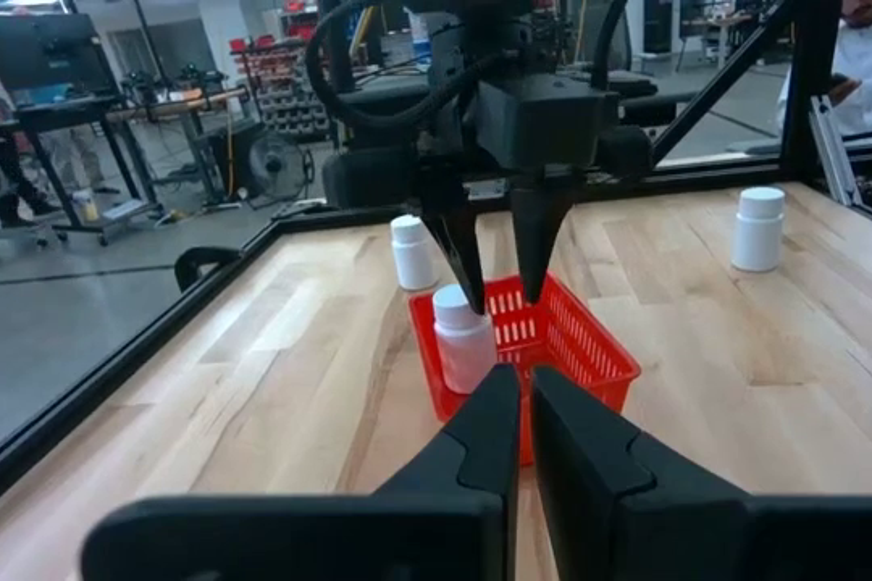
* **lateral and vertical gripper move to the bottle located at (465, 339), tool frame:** left: 1.8 centimetres / down: 9.9 centimetres
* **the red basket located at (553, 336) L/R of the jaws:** right
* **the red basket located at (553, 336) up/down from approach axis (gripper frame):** down: 11.4 centimetres
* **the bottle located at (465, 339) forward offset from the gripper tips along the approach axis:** 23.8 centimetres
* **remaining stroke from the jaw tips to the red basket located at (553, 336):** 27.8 centimetres
